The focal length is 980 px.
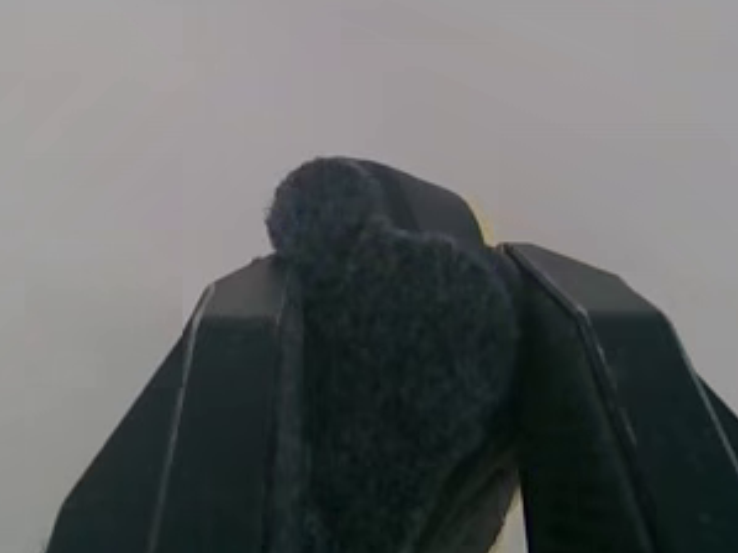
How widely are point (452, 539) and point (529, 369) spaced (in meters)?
0.017

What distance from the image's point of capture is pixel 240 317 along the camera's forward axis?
0.075 m

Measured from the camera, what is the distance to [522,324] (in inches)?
3.34

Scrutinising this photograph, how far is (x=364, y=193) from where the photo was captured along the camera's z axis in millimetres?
89

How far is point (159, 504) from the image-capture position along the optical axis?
2.48 inches

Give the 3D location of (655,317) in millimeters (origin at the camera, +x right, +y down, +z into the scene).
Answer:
(22, 3, 77)

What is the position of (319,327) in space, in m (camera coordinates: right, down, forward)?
(-0.004, 0.004, 0.084)

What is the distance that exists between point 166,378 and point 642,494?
0.108 feet

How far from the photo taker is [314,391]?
0.083m

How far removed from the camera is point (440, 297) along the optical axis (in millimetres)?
84

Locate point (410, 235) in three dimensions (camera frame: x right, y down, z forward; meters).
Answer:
(0.004, -0.004, 0.085)

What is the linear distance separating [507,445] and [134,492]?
35 mm

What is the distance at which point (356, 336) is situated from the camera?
0.275 ft

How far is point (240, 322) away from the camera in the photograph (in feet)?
0.242

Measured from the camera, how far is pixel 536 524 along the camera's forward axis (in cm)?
8.3
